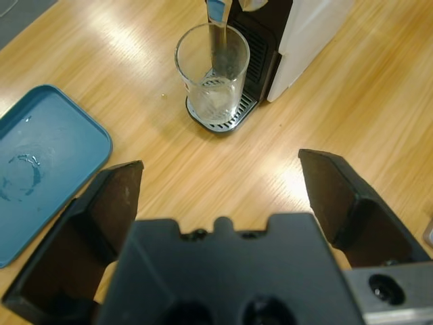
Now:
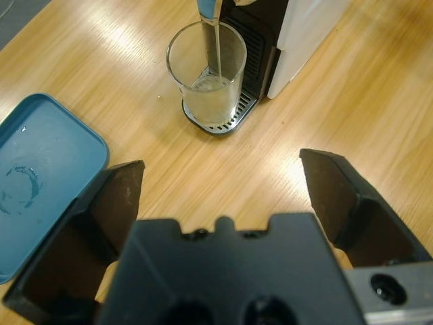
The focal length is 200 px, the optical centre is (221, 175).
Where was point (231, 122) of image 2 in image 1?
[232, 122]
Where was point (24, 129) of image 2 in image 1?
[28, 119]
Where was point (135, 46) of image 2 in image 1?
[142, 45]
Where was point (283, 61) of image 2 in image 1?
[284, 66]
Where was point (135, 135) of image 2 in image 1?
[139, 130]
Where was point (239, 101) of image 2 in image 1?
[240, 102]
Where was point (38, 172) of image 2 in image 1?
[40, 161]
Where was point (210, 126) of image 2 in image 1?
[211, 124]
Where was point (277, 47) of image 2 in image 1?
[279, 51]
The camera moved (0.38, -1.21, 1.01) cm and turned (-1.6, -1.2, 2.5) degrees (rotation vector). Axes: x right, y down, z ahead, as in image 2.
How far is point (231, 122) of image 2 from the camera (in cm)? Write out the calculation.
Same point in image 1: (232, 122)
Lens distortion: small
Without the rotation = (232, 122) rotated by (1.6, 1.2, -2.5) degrees = (234, 115)
Disparity in y = 115 - 122 = -7 px, too small to triangulate
Depth by eye: about 25.6 cm
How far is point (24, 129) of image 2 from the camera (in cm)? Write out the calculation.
Same point in image 1: (28, 119)
Lens distortion: small
Without the rotation = (28, 119) rotated by (1.6, 1.2, -2.5) degrees = (32, 122)
Disparity in x = 32 - 24 = 8 px, too small to triangulate
Depth by eye: about 28.8 cm
